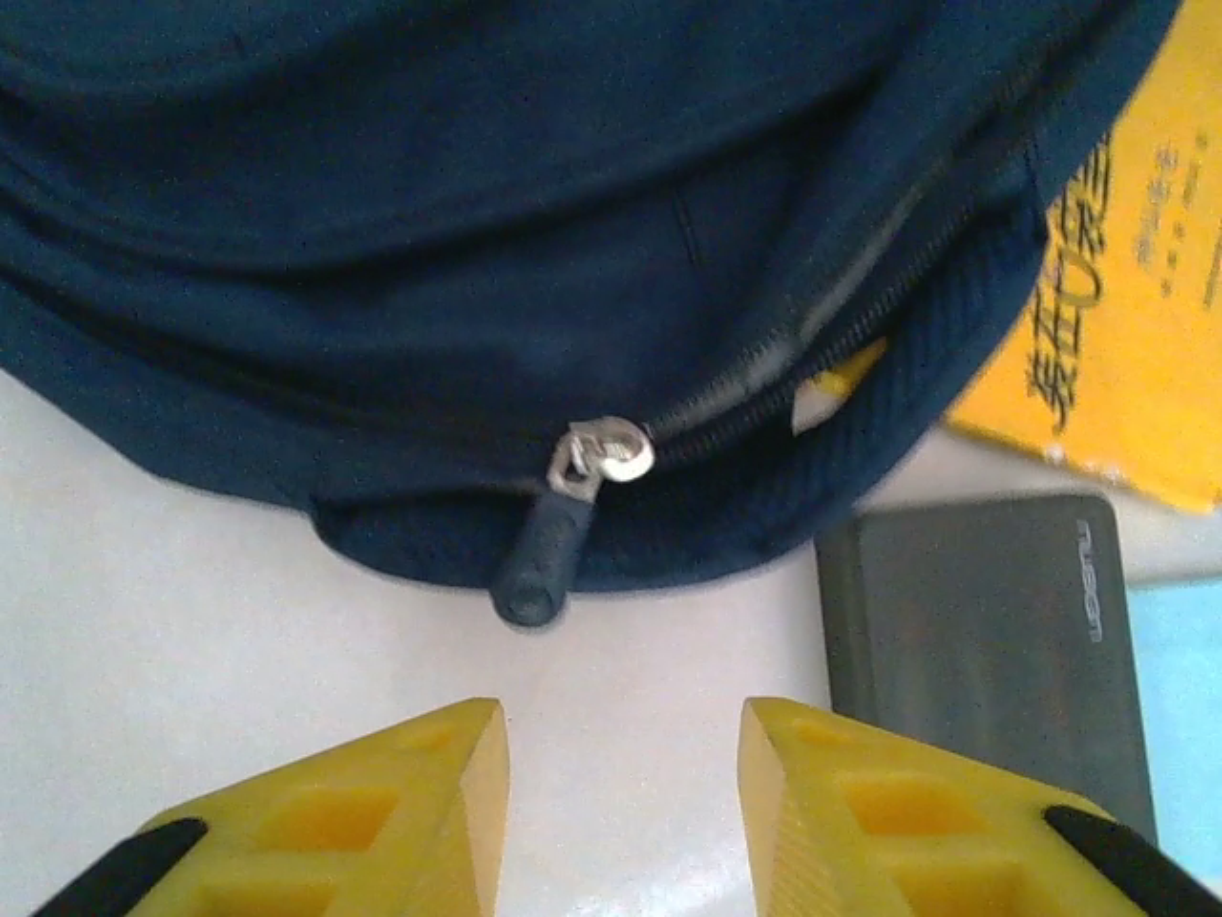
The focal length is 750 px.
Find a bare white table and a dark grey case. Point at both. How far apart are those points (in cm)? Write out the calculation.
Bare white table: at (230, 572), depth ≈ 17.0 cm
Dark grey case: at (993, 631), depth ≈ 17.4 cm
Difference across the image ≈ 17.7 cm
Depth difference = 17.4 − 17.0 = 0.4 cm
Total distance = √(difference across the image² + depth difference²) = √(17.7² + 0.4²) = 17.7 cm
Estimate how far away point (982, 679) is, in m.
0.172
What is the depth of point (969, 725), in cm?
17.1
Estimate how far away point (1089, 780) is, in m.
0.174
